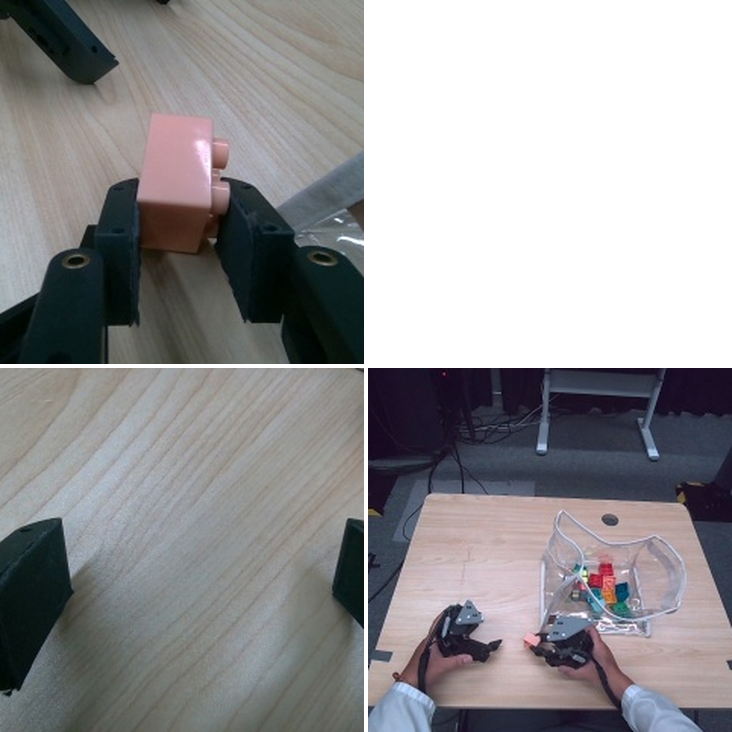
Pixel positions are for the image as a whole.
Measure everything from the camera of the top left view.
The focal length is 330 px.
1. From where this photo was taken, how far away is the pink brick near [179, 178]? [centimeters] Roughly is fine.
The z-distance from the camera to the pink brick near [179, 178] is 8 centimeters.
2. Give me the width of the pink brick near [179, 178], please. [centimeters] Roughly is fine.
The span of the pink brick near [179, 178] from edge to edge is 2 centimeters.
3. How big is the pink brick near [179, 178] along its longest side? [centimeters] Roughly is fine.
The longest side of the pink brick near [179, 178] is approximately 4 centimeters.
